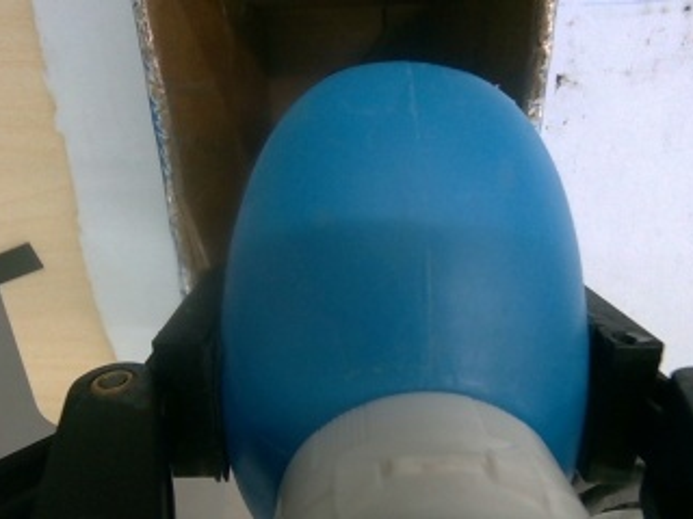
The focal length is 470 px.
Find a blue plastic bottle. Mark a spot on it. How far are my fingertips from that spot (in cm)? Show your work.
Where the fingertips would meet: pixel (374, 290), depth: about 11.4 cm
Blue plastic bottle: pixel (406, 277), depth: about 6.7 cm
Forward = object depth - fingertip depth = 6.7 - 11.4 = -4.7 cm
Right of the fingertips: about 0.1 cm
Down from the fingertips: about -0.5 cm
Straight-line distance = sqrt(forward^2 + right^2 + down^2) = sqrt((-4.7)^2 + 0.1^2 + (-0.5)^2) = 4.7 cm
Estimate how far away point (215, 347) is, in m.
0.077
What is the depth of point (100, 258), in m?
0.325
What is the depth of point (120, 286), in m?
0.331
